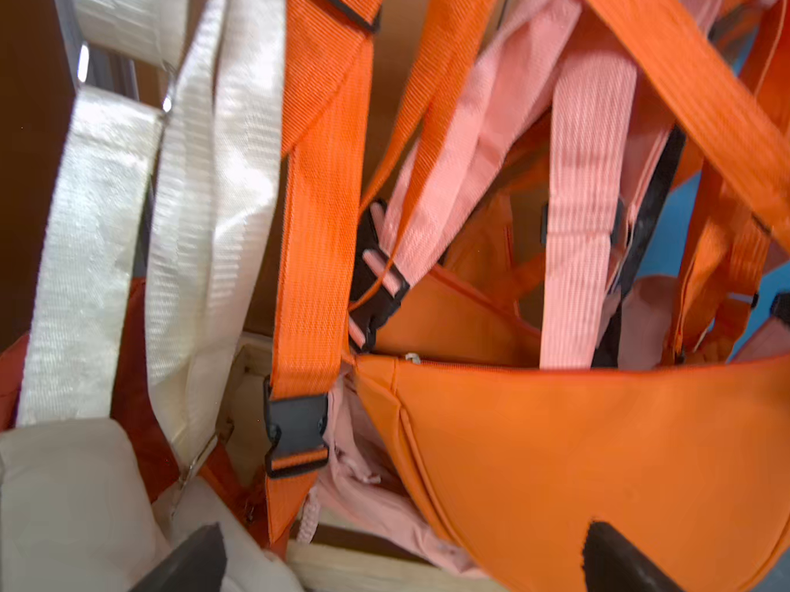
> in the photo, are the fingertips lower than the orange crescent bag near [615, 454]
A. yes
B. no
A. yes
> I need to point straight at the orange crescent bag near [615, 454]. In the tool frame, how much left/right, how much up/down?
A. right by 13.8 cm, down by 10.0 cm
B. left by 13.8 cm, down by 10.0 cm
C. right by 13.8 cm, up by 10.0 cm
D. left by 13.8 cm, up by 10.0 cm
A. right by 13.8 cm, down by 10.0 cm
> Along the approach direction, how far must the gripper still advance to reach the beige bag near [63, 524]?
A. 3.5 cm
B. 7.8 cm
A. 3.5 cm
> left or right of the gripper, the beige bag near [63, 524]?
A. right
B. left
B. left
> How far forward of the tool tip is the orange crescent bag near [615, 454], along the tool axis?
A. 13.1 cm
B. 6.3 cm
A. 13.1 cm
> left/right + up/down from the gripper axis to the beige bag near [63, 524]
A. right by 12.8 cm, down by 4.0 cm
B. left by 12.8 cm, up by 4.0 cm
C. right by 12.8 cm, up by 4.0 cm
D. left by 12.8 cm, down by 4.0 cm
D. left by 12.8 cm, down by 4.0 cm
